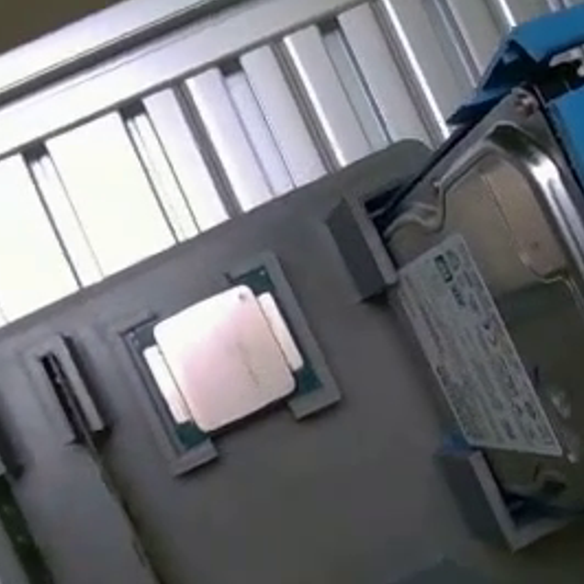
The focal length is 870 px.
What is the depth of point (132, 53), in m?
0.327
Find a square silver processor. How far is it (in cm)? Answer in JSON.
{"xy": [227, 367], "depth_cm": 29.7}
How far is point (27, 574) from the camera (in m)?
0.302
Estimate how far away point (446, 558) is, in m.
0.309
